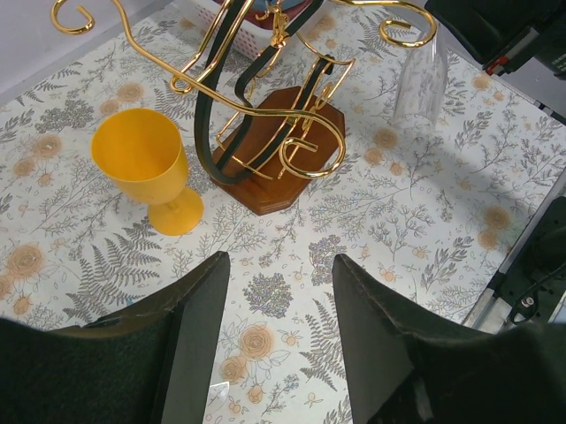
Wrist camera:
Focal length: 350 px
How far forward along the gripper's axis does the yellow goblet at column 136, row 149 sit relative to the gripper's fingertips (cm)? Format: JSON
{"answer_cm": 21.2}
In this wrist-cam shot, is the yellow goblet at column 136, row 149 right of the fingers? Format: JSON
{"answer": false}
